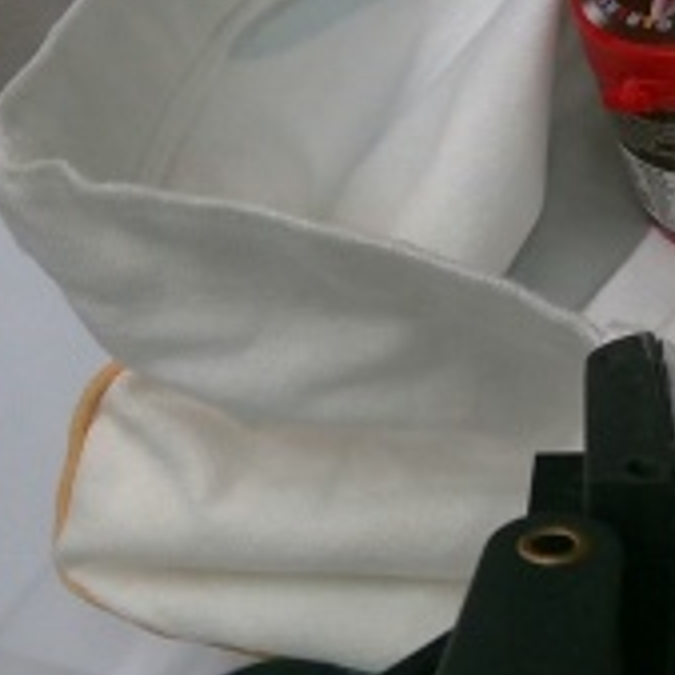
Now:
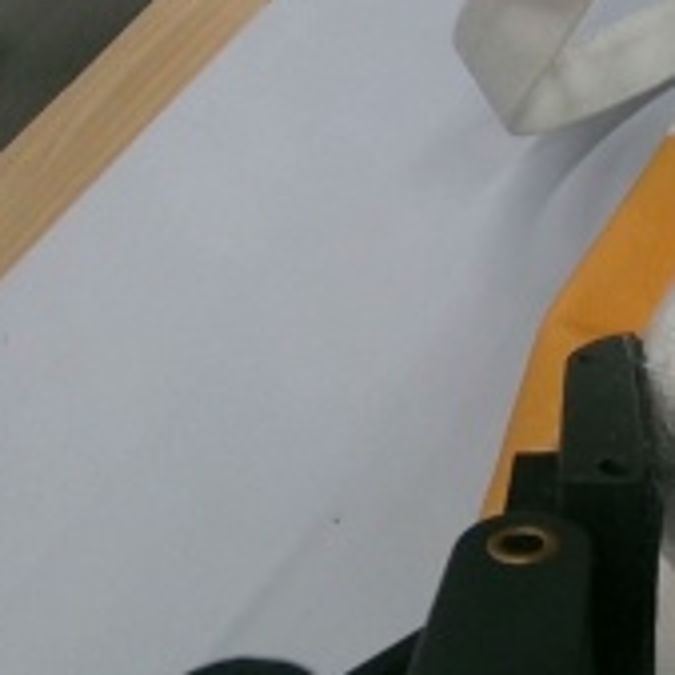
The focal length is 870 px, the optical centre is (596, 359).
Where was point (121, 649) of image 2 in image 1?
out of view
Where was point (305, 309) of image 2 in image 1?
[63, 380]
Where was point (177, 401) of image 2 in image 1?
out of view
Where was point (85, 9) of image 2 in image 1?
out of view
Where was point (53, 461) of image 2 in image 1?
out of view
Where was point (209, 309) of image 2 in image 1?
out of view
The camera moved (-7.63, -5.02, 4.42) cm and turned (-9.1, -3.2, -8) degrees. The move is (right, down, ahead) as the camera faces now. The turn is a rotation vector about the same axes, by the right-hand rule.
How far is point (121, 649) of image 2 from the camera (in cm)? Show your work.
Same point in image 1: out of view, so can't triangulate
Estimated depth: about 22.7 cm
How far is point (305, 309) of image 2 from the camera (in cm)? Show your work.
Same point in image 1: (63, 380)
Lens distortion: small
Without the rotation = (63, 380) rotated by (9.1, 3.2, 8) degrees = (132, 173)
Disparity in x = 132 - 305 = -173 px
Pixels from centre = 132 - 596 = -464 px
Depth = (focal length * move right - pixels from centre * move ahead) / disparity = (870 * (-7.63) - (-464) * 4.42) / (-173) = (-6638.1 - (-2050.88)) / (-173) = -4587.22 / (-173) = 26.5 cm
